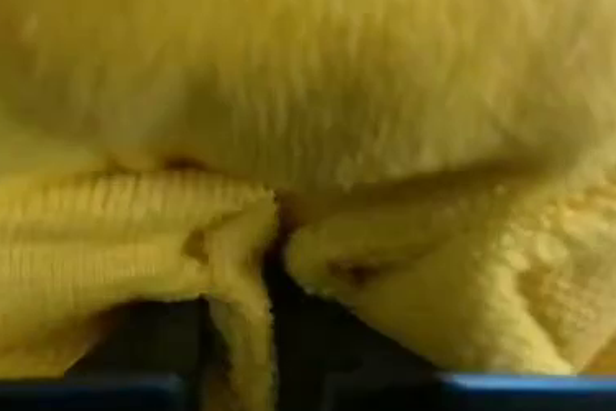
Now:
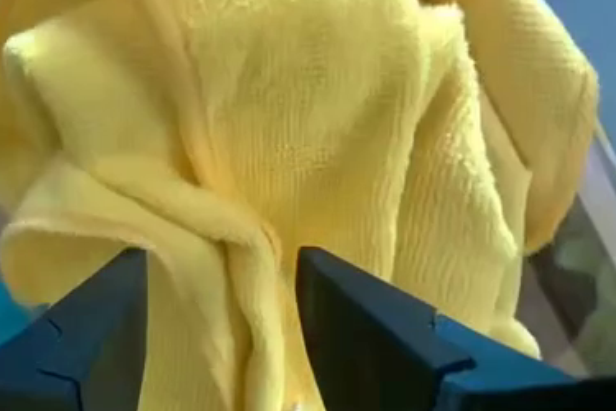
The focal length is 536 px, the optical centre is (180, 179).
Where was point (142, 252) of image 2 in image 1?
moved
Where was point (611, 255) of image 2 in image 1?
out of view
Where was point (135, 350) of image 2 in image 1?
on the gripper
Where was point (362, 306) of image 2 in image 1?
on the gripper
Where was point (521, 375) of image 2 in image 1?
on the gripper
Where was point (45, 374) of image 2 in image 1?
on the gripper
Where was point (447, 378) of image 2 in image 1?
on the gripper
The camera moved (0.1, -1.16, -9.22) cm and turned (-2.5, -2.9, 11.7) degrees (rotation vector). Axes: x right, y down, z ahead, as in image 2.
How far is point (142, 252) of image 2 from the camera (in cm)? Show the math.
In image 1: it moved, so can't triangulate
Depth by eye: about 10.3 cm
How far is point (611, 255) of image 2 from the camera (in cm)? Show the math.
In image 1: out of view, so can't triangulate
Depth by eye: about 20.0 cm
